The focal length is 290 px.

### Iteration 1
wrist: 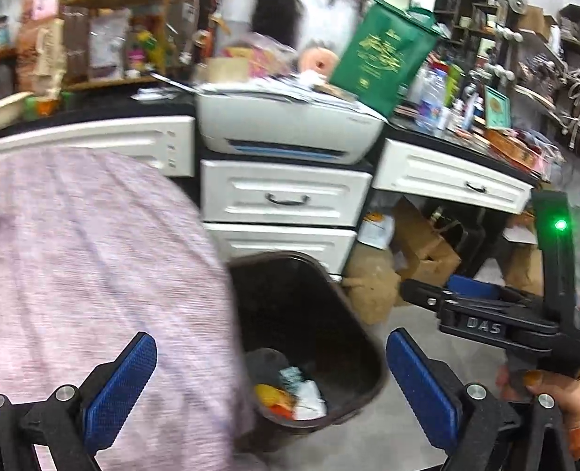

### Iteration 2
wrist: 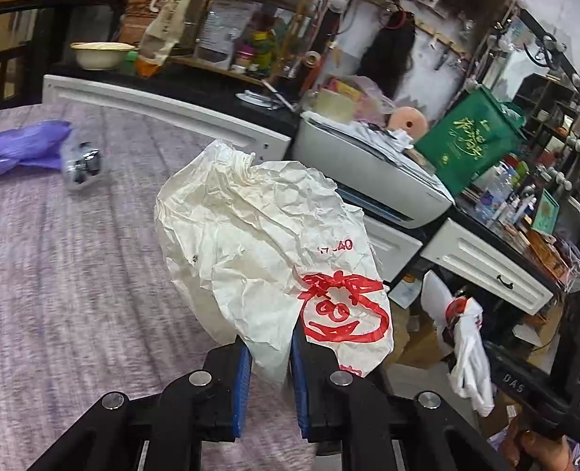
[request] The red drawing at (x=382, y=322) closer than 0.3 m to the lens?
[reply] yes
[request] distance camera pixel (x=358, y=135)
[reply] about 0.615 m
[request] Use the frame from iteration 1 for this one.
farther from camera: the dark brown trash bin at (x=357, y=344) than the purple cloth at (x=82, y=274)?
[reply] yes
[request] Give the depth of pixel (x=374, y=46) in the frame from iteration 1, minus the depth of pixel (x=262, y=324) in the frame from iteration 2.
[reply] 0.528 m
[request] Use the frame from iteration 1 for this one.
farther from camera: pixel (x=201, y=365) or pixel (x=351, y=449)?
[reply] pixel (x=351, y=449)
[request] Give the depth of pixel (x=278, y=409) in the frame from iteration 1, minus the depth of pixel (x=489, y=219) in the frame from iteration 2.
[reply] -0.285 m
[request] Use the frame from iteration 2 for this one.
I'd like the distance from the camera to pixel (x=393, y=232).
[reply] about 0.759 m
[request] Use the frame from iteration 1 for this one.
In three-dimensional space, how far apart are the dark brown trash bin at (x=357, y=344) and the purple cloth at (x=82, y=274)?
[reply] about 0.396 m
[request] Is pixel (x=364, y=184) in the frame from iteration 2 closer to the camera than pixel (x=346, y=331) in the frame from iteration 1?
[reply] no
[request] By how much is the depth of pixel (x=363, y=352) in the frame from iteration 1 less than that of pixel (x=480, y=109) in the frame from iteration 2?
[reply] 0.219 m
